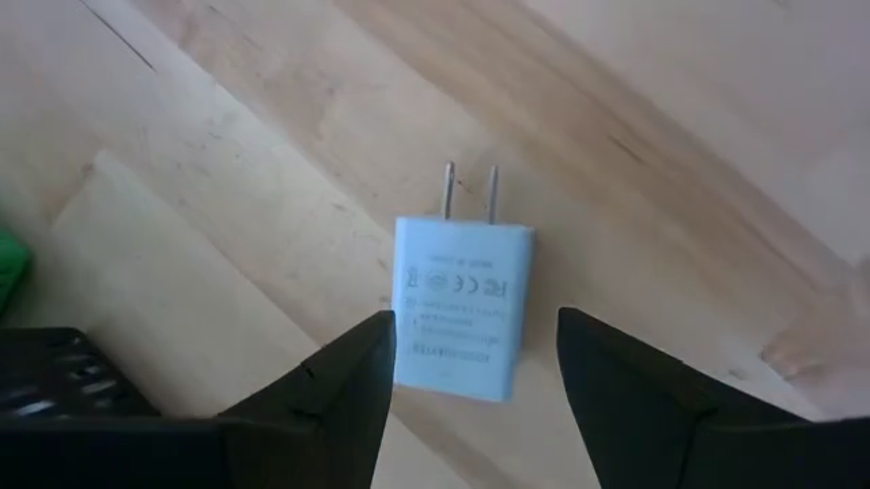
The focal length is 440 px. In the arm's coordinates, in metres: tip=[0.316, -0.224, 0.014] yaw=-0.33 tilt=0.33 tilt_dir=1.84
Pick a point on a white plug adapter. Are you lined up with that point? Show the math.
White plug adapter: pixel (462, 306)
Spot straight below the gripper: (481, 321)
Offset right in the image ≈ -0.004 m
Offset up in the image ≈ 0.004 m
Image right, in the arm's axes = (cos(yaw), sin(yaw)) = (cos(-0.33), sin(-0.33)) = (0.946, -0.324)
Image up, in the arm's axes = (-sin(yaw), cos(yaw)) = (0.324, 0.946)
Move = offset right * image right + offset up * image up = -0.004 * (0.946, -0.324) + 0.004 * (0.324, 0.946) = (-0.002, 0.005) m
Target = tip + move = (0.316, -0.224) + (-0.002, 0.005) = (0.314, -0.219) m
Distance to move = sqrt((-0.002)^2 + 0.005^2) = 0.005 m
Lined up (within 0.02 m)? 0.005 < 0.02, so yes
